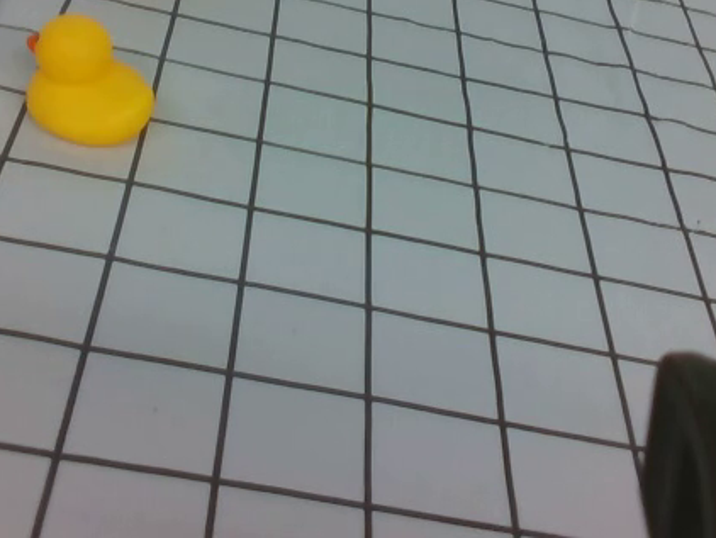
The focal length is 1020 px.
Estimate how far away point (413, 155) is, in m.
0.451
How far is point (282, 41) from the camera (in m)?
0.488
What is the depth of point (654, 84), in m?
0.536
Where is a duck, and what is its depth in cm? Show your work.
Position in the image: (85, 95)
Edge pixels: (37, 32), (121, 141)
Span in pixels = √((121 − 37)² + (141 − 32)²) = 138 px
True span ≈ 5.3 cm
Depth = focal length × true span / span in pixels = 1020 × 5.3 / 138 = 39.2 cm
